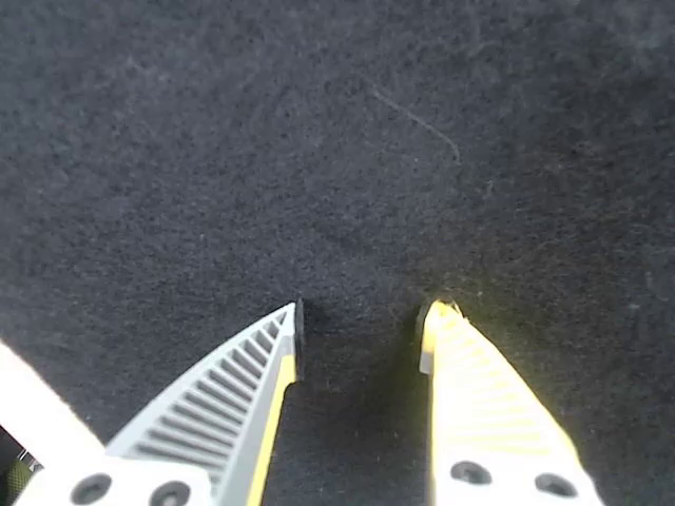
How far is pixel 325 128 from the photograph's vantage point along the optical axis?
13.9cm

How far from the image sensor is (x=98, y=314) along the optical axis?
16.9 cm

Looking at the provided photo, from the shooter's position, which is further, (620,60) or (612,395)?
(612,395)

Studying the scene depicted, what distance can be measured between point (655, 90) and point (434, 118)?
2.31 inches

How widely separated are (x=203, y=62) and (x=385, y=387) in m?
0.12

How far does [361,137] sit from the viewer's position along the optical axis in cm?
13.9

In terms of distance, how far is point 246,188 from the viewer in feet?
0.49

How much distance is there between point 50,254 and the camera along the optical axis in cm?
16.2

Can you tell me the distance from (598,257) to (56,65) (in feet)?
0.56

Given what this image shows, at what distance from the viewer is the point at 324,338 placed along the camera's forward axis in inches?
6.47

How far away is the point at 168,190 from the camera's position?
5.93 inches

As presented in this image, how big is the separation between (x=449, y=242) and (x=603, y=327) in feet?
0.19

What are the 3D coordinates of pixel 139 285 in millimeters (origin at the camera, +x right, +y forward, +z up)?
(-68, 164, -10)

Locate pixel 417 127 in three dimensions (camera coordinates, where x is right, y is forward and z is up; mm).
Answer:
(23, 136, 37)

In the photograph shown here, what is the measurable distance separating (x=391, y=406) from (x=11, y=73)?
0.532ft

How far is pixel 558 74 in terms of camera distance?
129mm

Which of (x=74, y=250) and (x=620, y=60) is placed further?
(x=74, y=250)

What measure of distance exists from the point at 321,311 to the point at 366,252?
26 millimetres

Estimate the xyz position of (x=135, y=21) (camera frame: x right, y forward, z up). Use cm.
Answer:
(-5.6, 13.3, 6.5)

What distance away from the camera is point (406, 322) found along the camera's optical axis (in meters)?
0.16
